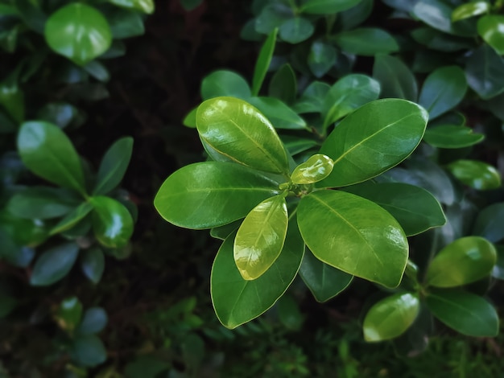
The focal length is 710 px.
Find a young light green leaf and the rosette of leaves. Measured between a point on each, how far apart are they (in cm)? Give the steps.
Young light green leaf: at (212, 194), depth ≈ 33.8 cm
Rosette of leaves: at (299, 203), depth ≈ 34.0 cm
Offset in the image plane ≈ 4.2 cm
Depth offset = 34.0 − 33.8 = 0.2 cm
Distance = √(offset in the image plane² + depth offset²) = √(4.2² + 0.2²) = 4.2 cm
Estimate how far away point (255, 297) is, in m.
0.331
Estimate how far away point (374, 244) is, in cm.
30.7
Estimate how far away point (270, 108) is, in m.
0.398
